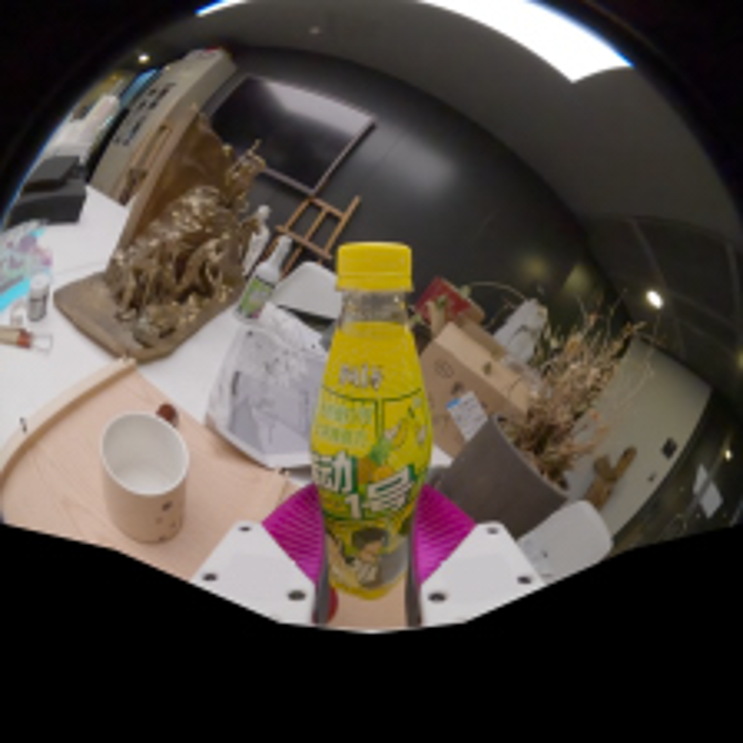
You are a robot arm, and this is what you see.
Q: What width must the gripper clear to close on the yellow bottle at (373, 422)?
A: 4.6 cm
Q: I want to know how far the yellow bottle at (373, 422) is from the camera.
A: 10.6 cm
